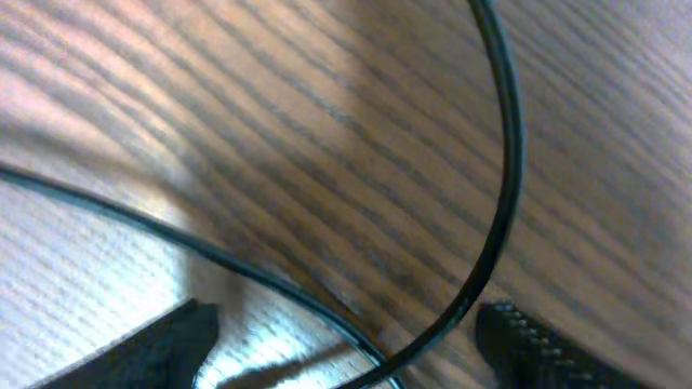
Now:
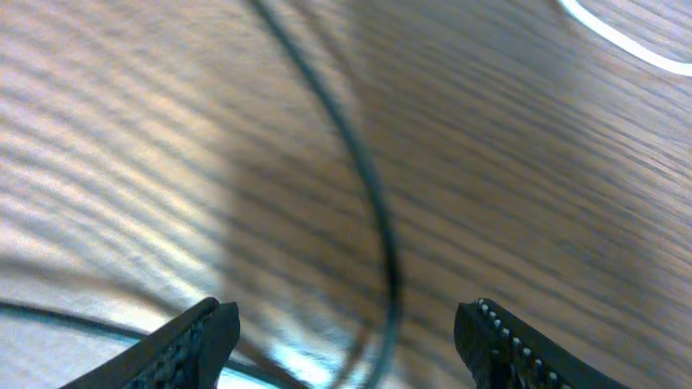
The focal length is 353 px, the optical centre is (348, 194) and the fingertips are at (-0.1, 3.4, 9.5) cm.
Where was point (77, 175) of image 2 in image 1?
[124, 47]
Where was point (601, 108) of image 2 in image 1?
out of view
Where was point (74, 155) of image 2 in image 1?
[123, 22]
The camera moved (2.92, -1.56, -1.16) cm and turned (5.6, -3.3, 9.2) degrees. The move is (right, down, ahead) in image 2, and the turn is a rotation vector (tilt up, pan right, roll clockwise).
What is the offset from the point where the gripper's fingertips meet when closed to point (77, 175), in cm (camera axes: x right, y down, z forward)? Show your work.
Same point in image 1: (124, 47)
Lens distortion: small
Without the rotation = (124, 47) rotated by (-5.6, 3.3, -9.2) degrees = (141, 123)
Parallax in x = 141 - 77 = 64 px
Pixels from centre = 141 - 348 = -207 px
Depth = (focal length * move right - pixels from centre * move ahead) / parallax = (353 * 2.92 - (-207) * (-1.16)) / 64 = (1030.76 - 240.12) / 64 = 790.64 / 64 = 12.4 cm
Right of the camera ~ -9.7 cm
Down from the camera ~ -0.7 cm
From the fingertips = (right, down, depth) - fingertips = (-9.7, -0.7, 12.4) - (-0.1, 3.4, 9.5) = (-9.6, -4.1, 2.9) cm
Between the fingers? no
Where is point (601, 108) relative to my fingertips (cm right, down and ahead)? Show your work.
Same point in image 1: out of view, so can't triangulate
Depth ~ 12.8 cm
Right of the camera ~ 9.3 cm
Down from the camera ~ -3.2 cm
From the fingertips = (right, down, depth) - fingertips = (9.3, -3.2, 12.8) - (-0.1, 3.4, 9.5) = (9.4, -6.6, 3.3) cm
Between the fingers? no
